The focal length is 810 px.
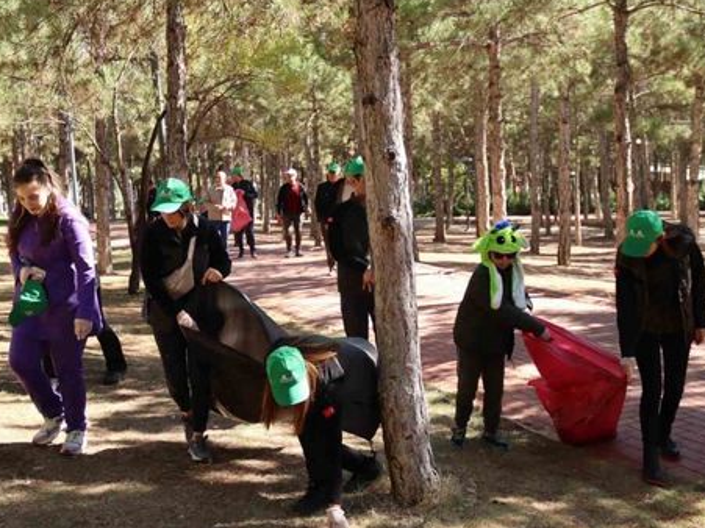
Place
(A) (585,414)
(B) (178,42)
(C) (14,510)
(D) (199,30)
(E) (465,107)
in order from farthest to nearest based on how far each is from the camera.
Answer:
(E) (465,107), (D) (199,30), (B) (178,42), (A) (585,414), (C) (14,510)

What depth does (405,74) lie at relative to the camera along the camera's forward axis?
15.5 m

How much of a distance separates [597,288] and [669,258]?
817 cm

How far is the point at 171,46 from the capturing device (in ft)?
28.3

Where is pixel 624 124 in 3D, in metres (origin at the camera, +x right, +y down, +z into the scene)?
(4.20, -2.16, 12.70)

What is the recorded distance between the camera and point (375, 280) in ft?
12.5

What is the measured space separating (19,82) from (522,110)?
23.6m

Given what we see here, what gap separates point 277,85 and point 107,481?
853 centimetres

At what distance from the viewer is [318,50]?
16.0 metres

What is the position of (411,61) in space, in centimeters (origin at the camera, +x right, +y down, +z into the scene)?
(109, -372, 1497)

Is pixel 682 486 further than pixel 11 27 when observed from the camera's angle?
No

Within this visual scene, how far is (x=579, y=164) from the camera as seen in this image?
37.3 metres

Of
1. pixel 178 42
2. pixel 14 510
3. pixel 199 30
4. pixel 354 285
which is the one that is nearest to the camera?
pixel 14 510

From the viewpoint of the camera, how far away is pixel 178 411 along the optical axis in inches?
217

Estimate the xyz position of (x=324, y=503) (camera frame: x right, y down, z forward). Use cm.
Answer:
(-13, 112, 379)

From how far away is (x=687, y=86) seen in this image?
771 inches

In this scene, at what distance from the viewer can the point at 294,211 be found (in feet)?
50.2

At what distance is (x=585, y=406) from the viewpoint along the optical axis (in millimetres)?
4669

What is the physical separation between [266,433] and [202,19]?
6.56m

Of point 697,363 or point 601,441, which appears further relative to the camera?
point 697,363

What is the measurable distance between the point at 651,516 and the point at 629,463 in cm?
68

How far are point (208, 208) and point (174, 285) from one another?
9.12 metres

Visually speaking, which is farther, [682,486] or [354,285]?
[354,285]
